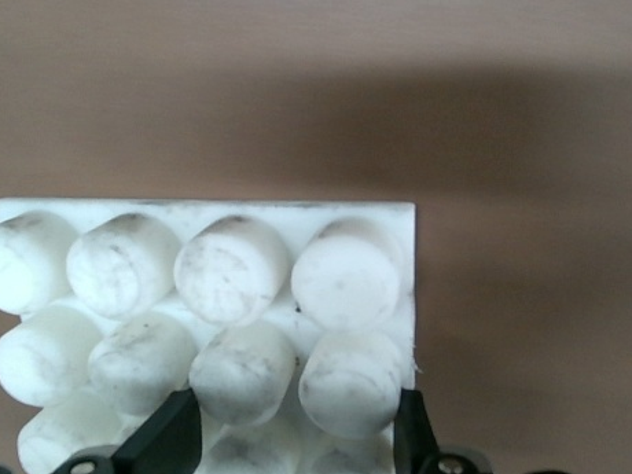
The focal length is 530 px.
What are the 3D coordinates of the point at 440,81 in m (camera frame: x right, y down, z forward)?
(0.031, -0.039, 0.131)

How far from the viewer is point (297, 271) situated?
0.439 ft

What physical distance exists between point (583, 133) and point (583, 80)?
0.042ft

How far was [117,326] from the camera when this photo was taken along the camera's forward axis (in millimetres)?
163

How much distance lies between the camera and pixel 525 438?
6.26 inches

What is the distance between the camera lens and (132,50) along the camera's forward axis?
143 millimetres

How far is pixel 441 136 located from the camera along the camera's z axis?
13.5 centimetres

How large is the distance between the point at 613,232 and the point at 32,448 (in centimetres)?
17.5

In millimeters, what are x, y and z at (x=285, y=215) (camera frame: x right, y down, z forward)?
(-8, -6, 147)

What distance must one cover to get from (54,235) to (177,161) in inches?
1.69

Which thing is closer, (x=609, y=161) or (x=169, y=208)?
(x=609, y=161)

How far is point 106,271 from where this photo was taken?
0.473 feet

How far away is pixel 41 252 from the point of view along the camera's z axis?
0.500 ft

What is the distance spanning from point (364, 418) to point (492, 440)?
50 mm

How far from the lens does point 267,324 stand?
0.153 meters

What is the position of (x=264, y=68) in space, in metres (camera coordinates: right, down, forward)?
(-0.013, -0.044, 0.138)

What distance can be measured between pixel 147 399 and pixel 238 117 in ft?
0.274

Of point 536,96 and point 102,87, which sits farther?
point 102,87

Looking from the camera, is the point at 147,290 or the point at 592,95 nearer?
the point at 592,95

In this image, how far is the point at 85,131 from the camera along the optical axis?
154 millimetres

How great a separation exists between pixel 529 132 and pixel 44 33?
13.3cm
